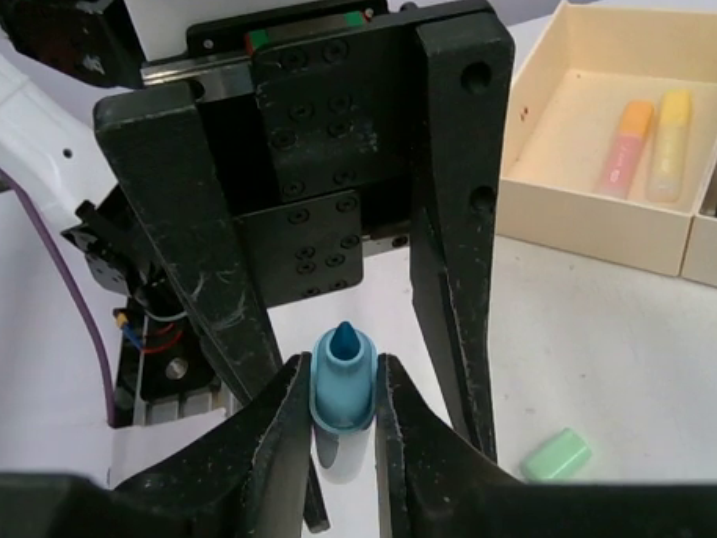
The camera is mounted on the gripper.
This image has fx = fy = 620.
Prompt: depth of the surface at [494, 14]
[centimetres] Say it as you would aloud.
Response: Fourteen centimetres.

Prompt: What's the distance to the surface at [664, 311] from the camera position in centimetres? Say it as you would aloud.
Response: Forty-three centimetres.

Prompt: whats closer to the camera the surface at [356, 512] or the surface at [360, 65]
Response: The surface at [360, 65].

Prompt: How far apart, point to point, are the surface at [494, 14] and the surface at [410, 145] in centimetres? Say it as you would aloud.
Response: Four centimetres.

Prompt: I want to know how far the surface at [476, 375] is from the camera. [centimetres] Say it as you would aloud.
Response: Seventeen centimetres.

Prompt: What depth does the camera see the surface at [410, 145] at in centimetres? Say it as you would aloud.
Response: Seventeen centimetres.

